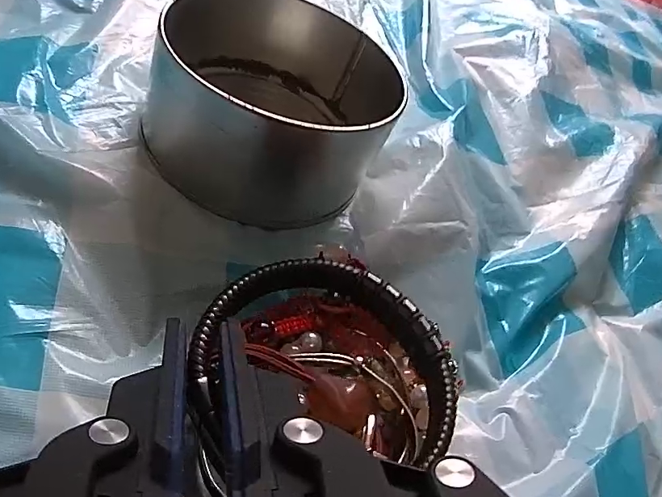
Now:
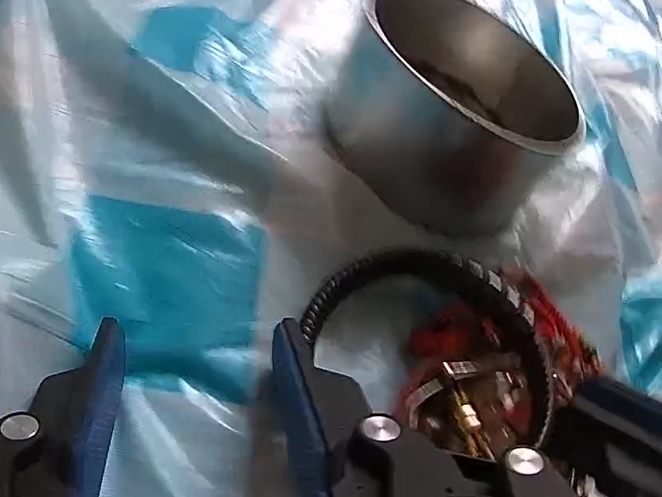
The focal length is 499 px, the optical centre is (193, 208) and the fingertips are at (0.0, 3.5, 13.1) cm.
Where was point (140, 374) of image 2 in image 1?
out of view
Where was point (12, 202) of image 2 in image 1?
out of view
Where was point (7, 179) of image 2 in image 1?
out of view
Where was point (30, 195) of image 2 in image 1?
out of view
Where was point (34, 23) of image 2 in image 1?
out of view
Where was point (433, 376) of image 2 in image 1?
[257, 362]
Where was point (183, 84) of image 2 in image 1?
out of view
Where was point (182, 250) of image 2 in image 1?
out of view
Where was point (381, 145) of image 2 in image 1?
[178, 147]
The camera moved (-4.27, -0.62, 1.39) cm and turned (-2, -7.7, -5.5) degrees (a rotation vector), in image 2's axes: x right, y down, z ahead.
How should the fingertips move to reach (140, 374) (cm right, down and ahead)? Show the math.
In image 1: out of view, so can't triangulate
Depth ≈ 11.7 cm
Right of the camera ≈ -1.3 cm
Down from the camera ≈ 4.1 cm
Offset = (right, down, depth) − fingertips = (-1.3, 4.1, 11.7) − (0.0, 3.5, 13.1) = (-1.3, 0.6, -1.4) cm
Between the fingers? yes
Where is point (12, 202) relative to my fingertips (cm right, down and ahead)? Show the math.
In image 1: out of view, so can't triangulate
Depth ≈ 11.7 cm
Right of the camera ≈ -4.5 cm
Down from the camera ≈ -0.2 cm
Offset = (right, down, depth) − fingertips = (-4.5, -0.2, 11.7) − (0.0, 3.5, 13.1) = (-4.5, -3.7, -1.4) cm
Between the fingers? no
